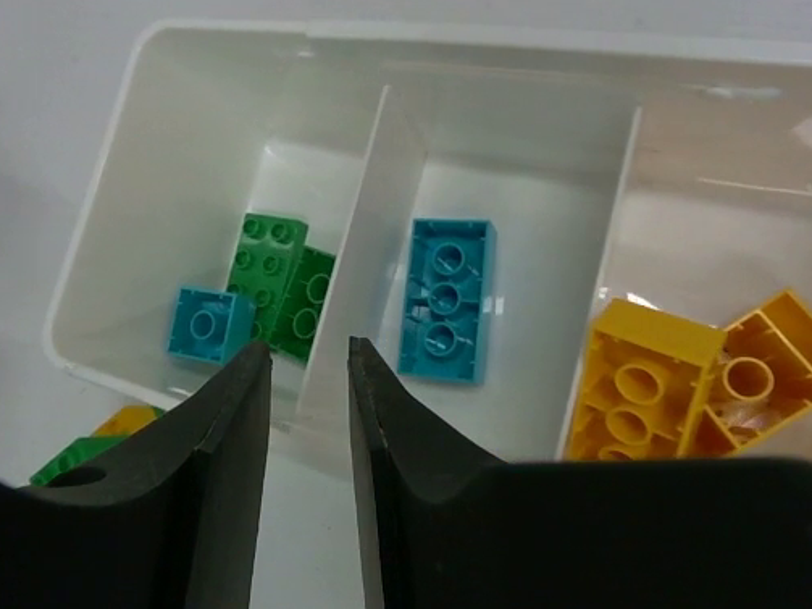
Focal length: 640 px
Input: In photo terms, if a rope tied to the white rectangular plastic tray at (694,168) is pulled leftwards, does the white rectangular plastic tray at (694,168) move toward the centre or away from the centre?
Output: toward the centre
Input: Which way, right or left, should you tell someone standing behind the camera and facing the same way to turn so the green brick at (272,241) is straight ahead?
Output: left
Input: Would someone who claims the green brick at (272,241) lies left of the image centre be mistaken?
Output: no
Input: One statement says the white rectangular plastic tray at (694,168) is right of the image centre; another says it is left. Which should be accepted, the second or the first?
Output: the first
